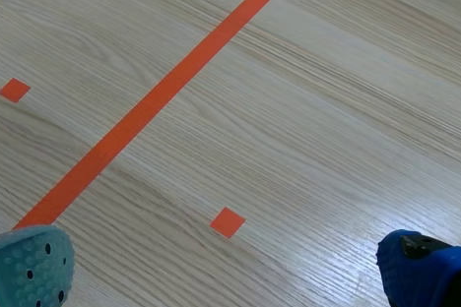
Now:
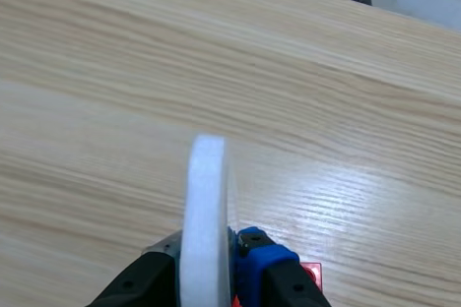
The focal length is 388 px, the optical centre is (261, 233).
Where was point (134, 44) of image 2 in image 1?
[426, 31]
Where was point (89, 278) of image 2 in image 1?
[395, 150]
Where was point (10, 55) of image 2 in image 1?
[355, 21]
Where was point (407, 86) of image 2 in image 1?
out of view
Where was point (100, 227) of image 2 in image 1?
[403, 126]
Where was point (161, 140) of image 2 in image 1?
[439, 89]
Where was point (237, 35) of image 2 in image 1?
out of view
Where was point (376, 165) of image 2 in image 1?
out of view
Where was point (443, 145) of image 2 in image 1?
out of view
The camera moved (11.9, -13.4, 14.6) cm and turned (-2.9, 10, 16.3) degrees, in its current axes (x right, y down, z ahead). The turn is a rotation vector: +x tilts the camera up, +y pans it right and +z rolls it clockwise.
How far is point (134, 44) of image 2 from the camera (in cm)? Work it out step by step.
Match in image 1: (426, 31)
Lens distortion: small
Without the rotation = (426, 31) rotated by (2.9, -10, -16.3) degrees = (292, -14)
Parallax in x = 292 − 134 = 158 px
Pixels from centre = 292 − 261 = 31 px
Depth = (focal length × move right − pixels from centre × move ahead) / parallax = (388 × 11.9 − 31 × 14.6) / 158 = (4617.2 − 452.6) / 158 = 4164.6 / 158 = 26.4 cm
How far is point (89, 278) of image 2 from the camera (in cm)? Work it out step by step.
Match in image 1: (395, 150)
Lens distortion: small
Without the rotation = (395, 150) rotated by (2.9, -10, -16.3) degrees = (295, 109)
Parallax in x = 295 − 89 = 206 px
Pixels from centre = 295 − 261 = 34 px
Depth = (focal length × move right − pixels from centre × move ahead) / parallax = (388 × 11.9 − 34 × 14.6) / 206 = (4617.2 − 496.4) / 206 = 4120.8 / 206 = 20.0 cm
